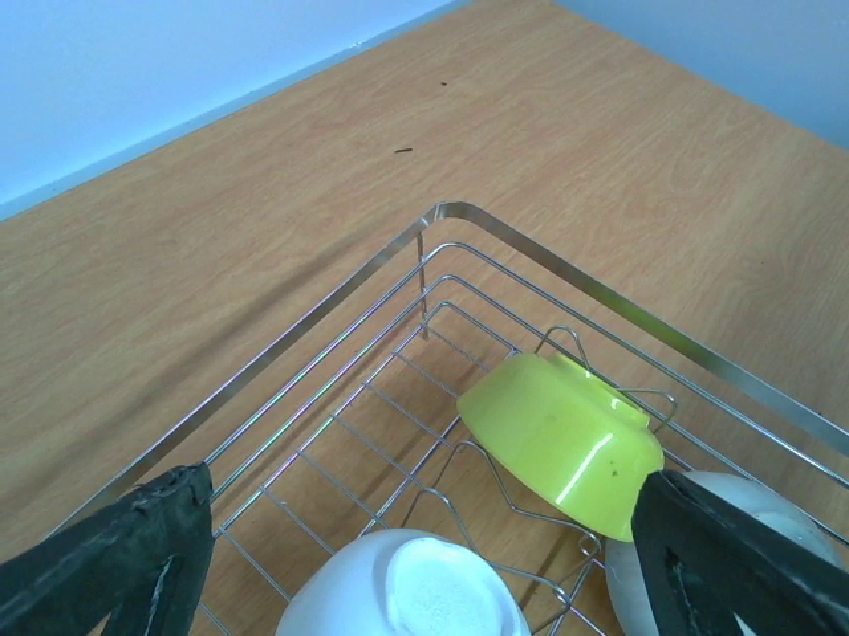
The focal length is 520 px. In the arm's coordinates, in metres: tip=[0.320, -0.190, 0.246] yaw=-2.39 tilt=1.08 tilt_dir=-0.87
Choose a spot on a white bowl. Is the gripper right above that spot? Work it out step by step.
White bowl: at (395, 582)
Going straight down, the gripper lands at: (397, 590)
Gap right in the picture ≈ -0.001 m
Gap up in the picture ≈ 0.002 m
Picture right, in the arm's axes = (cos(yaw), sin(yaw)) = (cos(-2.39), sin(-2.39)) = (-0.731, -0.683)
Picture up, in the arm's axes = (-sin(yaw), cos(yaw)) = (0.683, -0.731)
Move = gap right * picture right + gap up * picture up = -0.001 * (-0.731, -0.683) + 0.002 * (0.683, -0.731) = (0.002, -0.001) m
Goal = tip + move = (0.320, -0.190) + (0.002, -0.001) = (0.322, -0.191) m
Length of the move = sqrt(0.002^2 + (-0.001)^2) = 0.002 m
Lined up (within 0.02 m)? 0.002 < 0.02, so yes
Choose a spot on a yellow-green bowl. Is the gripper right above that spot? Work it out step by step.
Yellow-green bowl: at (555, 424)
Going straight down, the gripper lands at: (397, 590)
Gap right in the picture ≈ 0.068 m
Gap up in the picture ≈ 0.068 m
Picture right, in the arm's axes = (cos(yaw), sin(yaw)) = (cos(-2.39), sin(-2.39)) = (-0.731, -0.683)
Picture up, in the arm's axes = (-sin(yaw), cos(yaw)) = (0.683, -0.731)
Move = gap right * picture right + gap up * picture up = 0.068 * (-0.731, -0.683) + 0.068 * (0.683, -0.731) = (-0.003, -0.096) m
Goal = tip + move = (0.320, -0.190) + (-0.003, -0.096) = (0.317, -0.286) m
Length of the move = sqrt((-0.003)^2 + (-0.096)^2) = 0.096 m
Lined up (within 0.02 m)? 0.096 >= 0.02, so no
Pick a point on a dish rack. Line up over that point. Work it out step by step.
Dish rack: at (352, 449)
Going straight down, the gripper lands at: (397, 590)
Gap right in the picture ≈ -0.029 m
Gap up in the picture ≈ 0.097 m
Picture right, in the arm's axes = (cos(yaw), sin(yaw)) = (cos(-2.39), sin(-2.39)) = (-0.731, -0.683)
Picture up, in the arm's axes = (-sin(yaw), cos(yaw)) = (0.683, -0.731)
Move = gap right * picture right + gap up * picture up = -0.029 * (-0.731, -0.683) + 0.097 * (0.683, -0.731) = (0.087, -0.051) m
Goal = tip + move = (0.320, -0.190) + (0.087, -0.051) = (0.407, -0.241) m
Length of the move = sqrt(0.087^2 + (-0.051)^2) = 0.101 m
Lined up before the move (within 0.02 m)? 0.101 >= 0.02, so no
